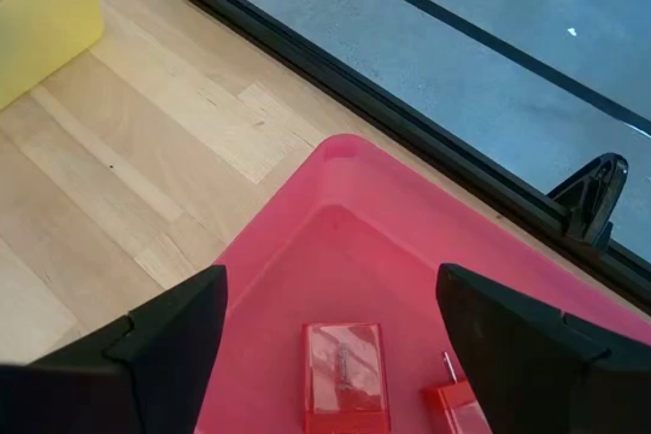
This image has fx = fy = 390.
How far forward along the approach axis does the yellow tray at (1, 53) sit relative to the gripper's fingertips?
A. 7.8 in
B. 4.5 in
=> A.
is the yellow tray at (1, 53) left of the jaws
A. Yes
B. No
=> A.
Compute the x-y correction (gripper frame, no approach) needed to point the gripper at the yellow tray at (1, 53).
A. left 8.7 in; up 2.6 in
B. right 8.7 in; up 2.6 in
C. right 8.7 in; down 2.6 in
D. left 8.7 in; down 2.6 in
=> A.
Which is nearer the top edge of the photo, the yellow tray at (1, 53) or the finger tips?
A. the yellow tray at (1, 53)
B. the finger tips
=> A.
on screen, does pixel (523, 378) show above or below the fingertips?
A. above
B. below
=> B.
